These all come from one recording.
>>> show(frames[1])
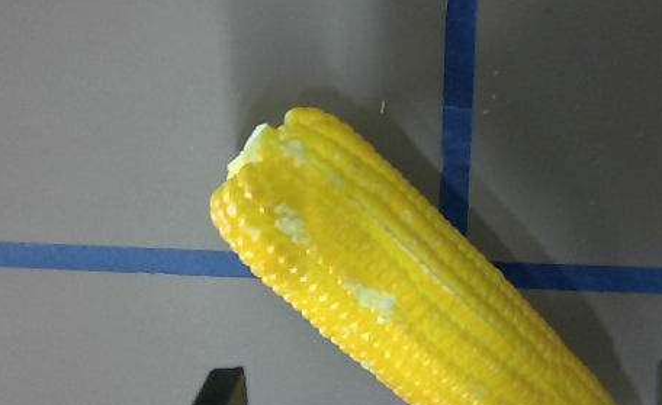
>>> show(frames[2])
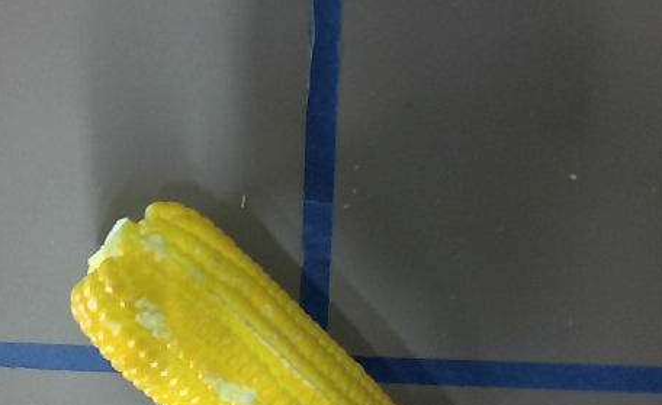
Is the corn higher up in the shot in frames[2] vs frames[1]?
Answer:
No.
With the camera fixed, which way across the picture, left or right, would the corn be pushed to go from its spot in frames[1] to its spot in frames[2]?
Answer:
Left.
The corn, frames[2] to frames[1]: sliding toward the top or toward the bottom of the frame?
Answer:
Toward the top.
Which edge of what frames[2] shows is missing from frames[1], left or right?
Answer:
Right.
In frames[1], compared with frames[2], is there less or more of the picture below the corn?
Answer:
More.
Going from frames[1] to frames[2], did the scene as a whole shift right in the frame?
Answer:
No.
